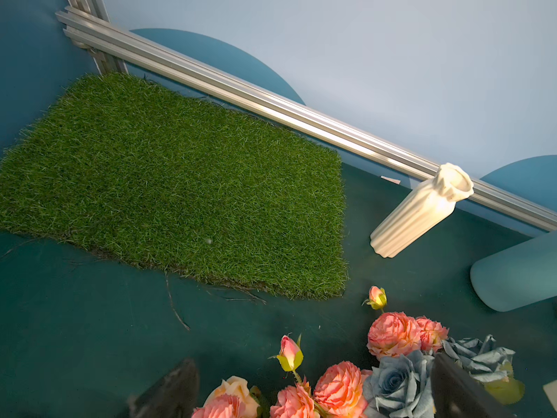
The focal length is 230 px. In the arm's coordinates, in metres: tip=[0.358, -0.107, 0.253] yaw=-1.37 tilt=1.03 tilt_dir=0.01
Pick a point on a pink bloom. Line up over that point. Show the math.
Pink bloom: pixel (393, 335)
Going straight down, the gripper lands at: (255, 369)
Offset right in the image: about 0.164 m
Offset up in the image: about 0.035 m
Image right, in the arm's axes = (cos(yaw), sin(yaw)) = (cos(-1.37), sin(-1.37)) = (0.199, -0.980)
Image up, in the arm's axes = (-sin(yaw), cos(yaw)) = (0.980, 0.199)
Move = offset right * image right + offset up * image up = 0.164 * (0.199, -0.980) + 0.035 * (0.980, 0.199) = (0.067, -0.154) m
Target = tip + move = (0.358, -0.107) + (0.067, -0.154) = (0.425, -0.261) m
Length of the move = sqrt(0.067^2 + (-0.154)^2) = 0.168 m
Lined up already (within 0.02 m)? 0.168 >= 0.02, so no
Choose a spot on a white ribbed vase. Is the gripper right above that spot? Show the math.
White ribbed vase: pixel (428, 203)
Going straight down, the gripper lands at: (255, 369)
Offset right in the image: about 0.185 m
Offset up in the image: about 0.174 m
Image right, in the arm's axes = (cos(yaw), sin(yaw)) = (cos(-1.37), sin(-1.37)) = (0.199, -0.980)
Image up, in the arm's axes = (-sin(yaw), cos(yaw)) = (0.980, 0.199)
Move = offset right * image right + offset up * image up = 0.185 * (0.199, -0.980) + 0.174 * (0.980, 0.199) = (0.207, -0.147) m
Target = tip + move = (0.358, -0.107) + (0.207, -0.147) = (0.565, -0.254) m
Length of the move = sqrt(0.207^2 + (-0.147)^2) = 0.254 m
Lined up (within 0.02 m)? 0.254 >= 0.02, so no
